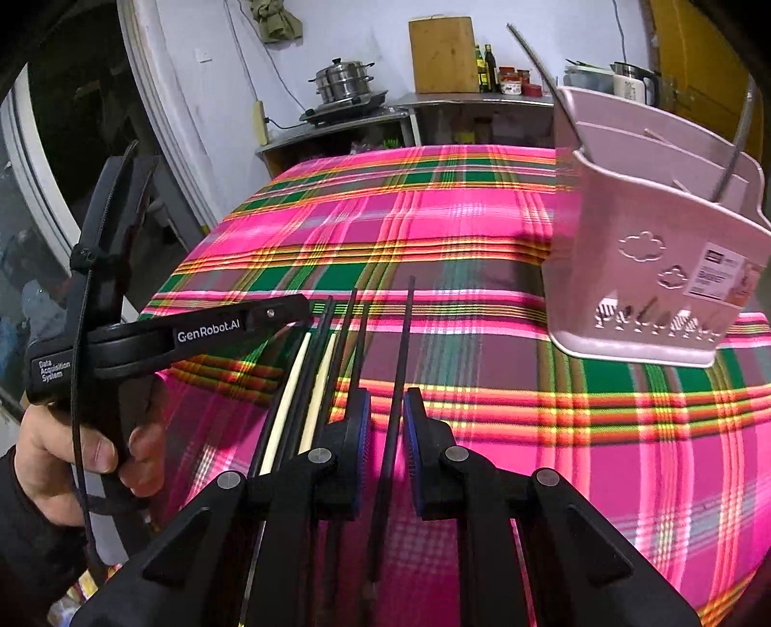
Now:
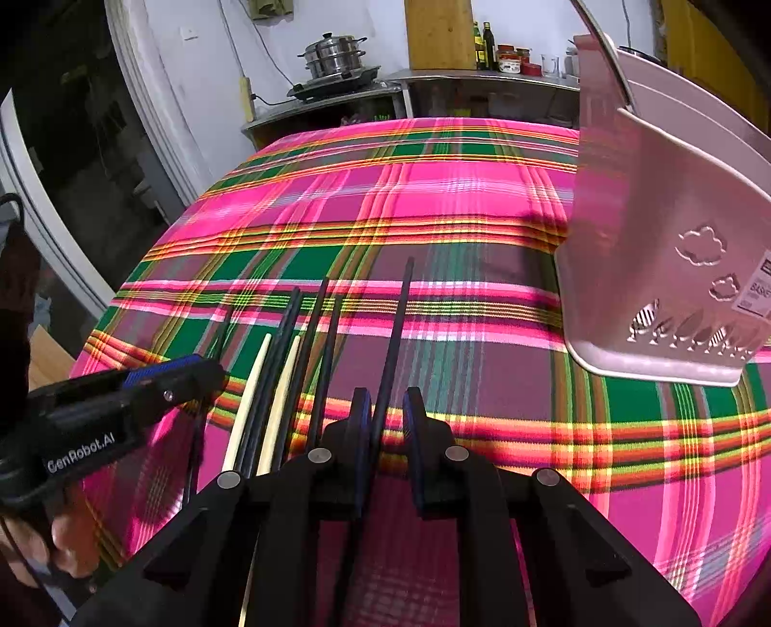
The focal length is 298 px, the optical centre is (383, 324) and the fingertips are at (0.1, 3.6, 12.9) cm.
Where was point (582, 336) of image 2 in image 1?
[561, 327]
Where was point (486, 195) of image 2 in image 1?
[486, 218]
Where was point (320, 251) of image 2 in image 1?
[347, 267]
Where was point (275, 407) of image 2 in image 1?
[317, 389]
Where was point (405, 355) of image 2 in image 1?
[421, 345]
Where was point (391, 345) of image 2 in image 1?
[401, 345]
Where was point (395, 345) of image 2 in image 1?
[405, 345]
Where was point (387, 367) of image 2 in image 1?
[400, 361]
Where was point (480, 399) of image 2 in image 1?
[480, 378]
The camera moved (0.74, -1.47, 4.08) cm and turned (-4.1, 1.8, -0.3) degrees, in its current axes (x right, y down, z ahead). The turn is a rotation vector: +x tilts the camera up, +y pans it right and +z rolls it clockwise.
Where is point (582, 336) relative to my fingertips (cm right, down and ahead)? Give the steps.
In image 1: (561, 327)
Lens distortion: too large to triangulate
Depth by eye ≈ 11.8 cm
Right of the camera ≈ 9.4 cm
Down from the camera ≈ 0.6 cm
From the fingertips = (right, down, depth) - fingertips = (9.4, 0.6, 11.8) - (0.1, 3.6, 12.9) = (9.3, -3.0, -1.1) cm
If I closed now, would that point be between the fingertips? no
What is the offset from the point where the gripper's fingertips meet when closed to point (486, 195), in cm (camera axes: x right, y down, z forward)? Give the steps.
In image 1: (486, 218)
Lens distortion: too large to triangulate
Depth by eye ≈ 21.4 cm
Right of the camera ≈ 8.3 cm
Down from the camera ≈ -10.4 cm
From the fingertips = (right, down, depth) - fingertips = (8.3, -10.4, 21.4) - (0.1, 3.6, 12.9) = (8.2, -14.0, 8.5) cm
If I closed now, would that point be between the fingertips? no
